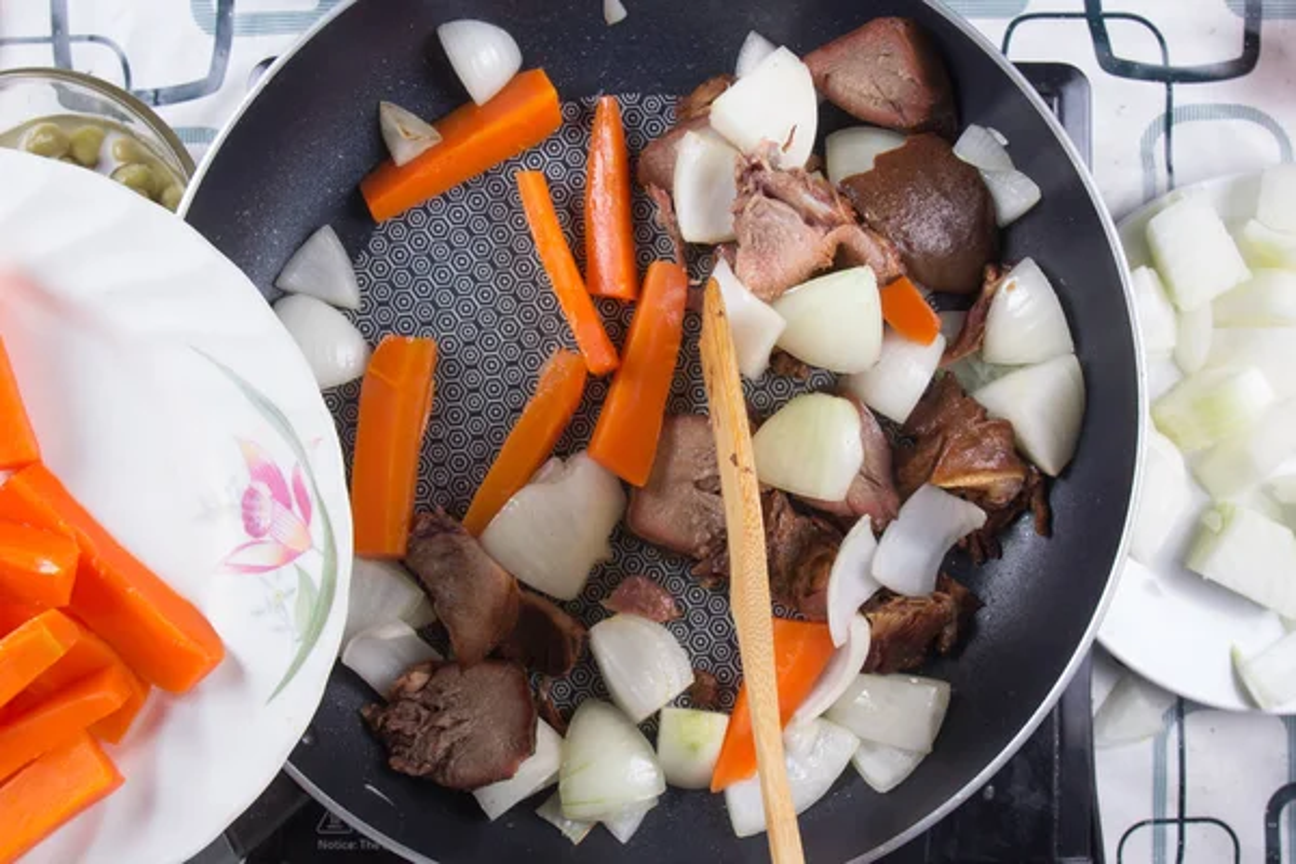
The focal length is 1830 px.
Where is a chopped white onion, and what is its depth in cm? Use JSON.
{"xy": [558, 525], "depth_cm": 55.1}
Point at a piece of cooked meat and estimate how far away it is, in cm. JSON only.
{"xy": [456, 722], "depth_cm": 54.5}
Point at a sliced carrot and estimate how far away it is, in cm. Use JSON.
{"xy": [642, 376], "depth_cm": 55.3}
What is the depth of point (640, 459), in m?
0.553
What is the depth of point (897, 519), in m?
0.555
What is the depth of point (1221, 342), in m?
0.578
